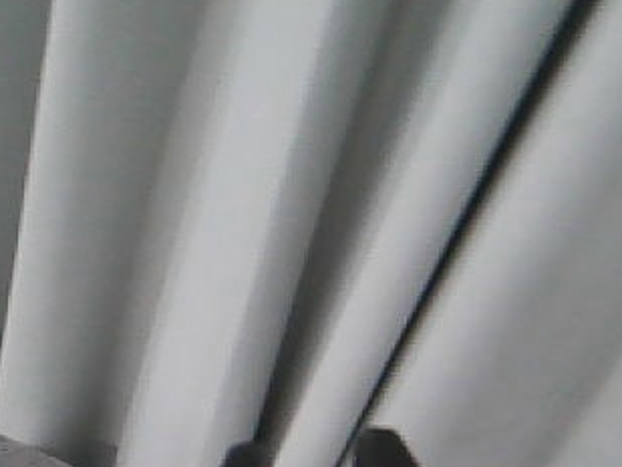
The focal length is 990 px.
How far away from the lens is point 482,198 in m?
0.539

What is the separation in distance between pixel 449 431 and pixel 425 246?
0.126m

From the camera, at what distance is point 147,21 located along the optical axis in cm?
54.5

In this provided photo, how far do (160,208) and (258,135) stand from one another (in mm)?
111

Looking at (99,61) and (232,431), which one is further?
(232,431)

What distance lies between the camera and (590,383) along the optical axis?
1.916ft

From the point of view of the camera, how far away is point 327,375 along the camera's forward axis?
1.941 ft

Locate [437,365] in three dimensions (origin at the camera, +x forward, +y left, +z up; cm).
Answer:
(56.2, -7.2, -7.5)

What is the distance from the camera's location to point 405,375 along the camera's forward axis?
577 mm

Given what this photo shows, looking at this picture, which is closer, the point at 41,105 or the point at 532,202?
the point at 532,202

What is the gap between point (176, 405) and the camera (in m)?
0.645

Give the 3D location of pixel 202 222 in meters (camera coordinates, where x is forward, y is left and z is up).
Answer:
(0.578, 0.064, 0.006)

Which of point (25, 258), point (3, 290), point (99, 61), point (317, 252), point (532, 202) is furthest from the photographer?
point (3, 290)

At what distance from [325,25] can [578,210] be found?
0.160 meters

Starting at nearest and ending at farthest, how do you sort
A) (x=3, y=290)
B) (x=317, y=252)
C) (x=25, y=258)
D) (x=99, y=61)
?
(x=99, y=61), (x=317, y=252), (x=25, y=258), (x=3, y=290)

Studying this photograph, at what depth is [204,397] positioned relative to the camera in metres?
0.626

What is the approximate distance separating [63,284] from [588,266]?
322 mm

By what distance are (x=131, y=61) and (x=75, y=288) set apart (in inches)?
6.43

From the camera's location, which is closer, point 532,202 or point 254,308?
point 532,202

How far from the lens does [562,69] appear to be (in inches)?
19.39

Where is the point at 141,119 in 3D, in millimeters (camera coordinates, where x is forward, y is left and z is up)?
(581, 99, 67)

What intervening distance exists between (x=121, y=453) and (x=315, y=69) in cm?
34.2

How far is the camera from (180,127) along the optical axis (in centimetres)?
58.7
